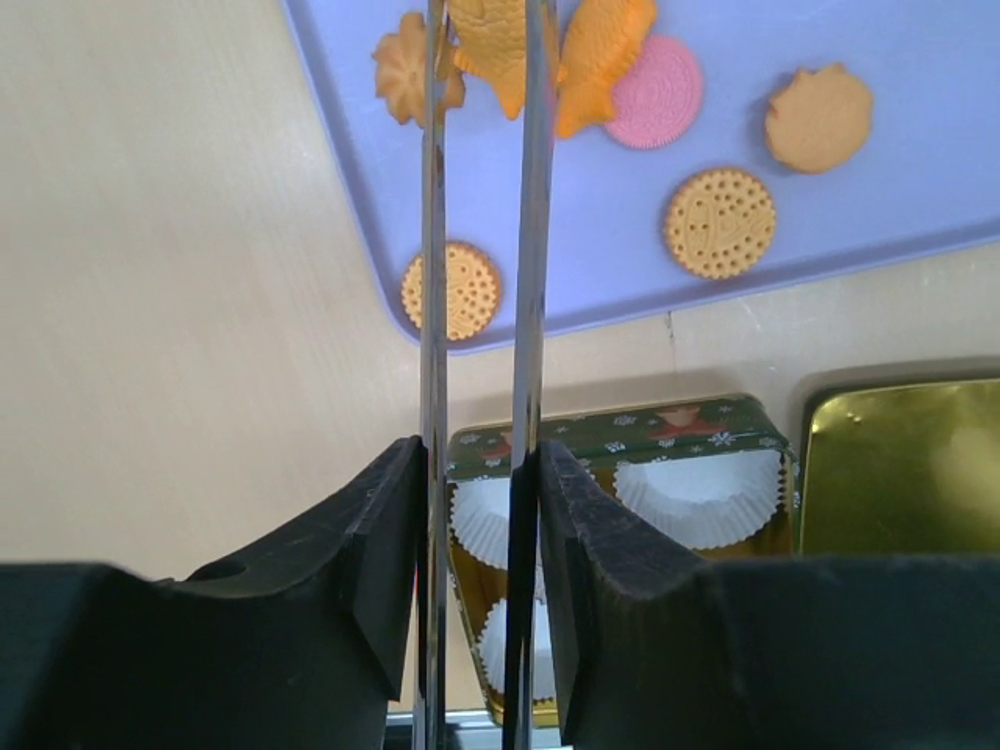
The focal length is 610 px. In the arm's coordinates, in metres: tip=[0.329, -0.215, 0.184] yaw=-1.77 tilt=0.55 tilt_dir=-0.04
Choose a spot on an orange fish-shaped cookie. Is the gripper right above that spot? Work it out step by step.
Orange fish-shaped cookie: pixel (610, 30)
Going straight down, the gripper lands at: (525, 305)
Offset right in the picture: about 0.034 m
Offset up in the picture: about 0.113 m
Picture right, in the arm's axes = (cos(yaw), sin(yaw)) = (cos(-1.77), sin(-1.77)) = (-0.198, -0.980)
Picture up, in the arm's axes = (-sin(yaw), cos(yaw)) = (0.980, -0.198)
Move = offset right * picture right + offset up * picture up = 0.034 * (-0.198, -0.980) + 0.113 * (0.980, -0.198) = (0.104, -0.056) m
New position = tip + move = (0.329, -0.215) + (0.104, -0.056) = (0.433, -0.271) m
Distance to move = sqrt(0.104^2 + (-0.056)^2) = 0.118 m
Lined up (within 0.02 m)? 0.118 >= 0.02, so no
